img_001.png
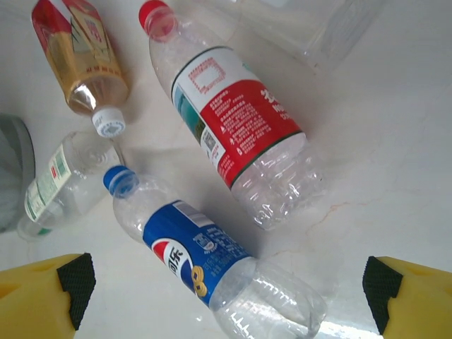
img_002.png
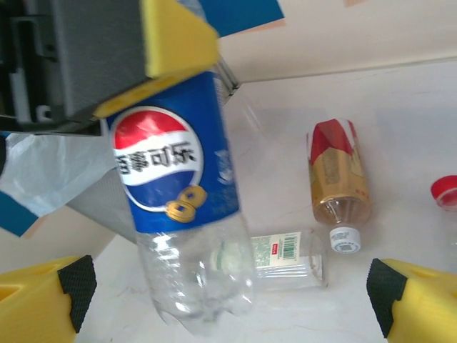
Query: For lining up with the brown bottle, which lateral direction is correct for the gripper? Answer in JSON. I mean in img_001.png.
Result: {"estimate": "left"}
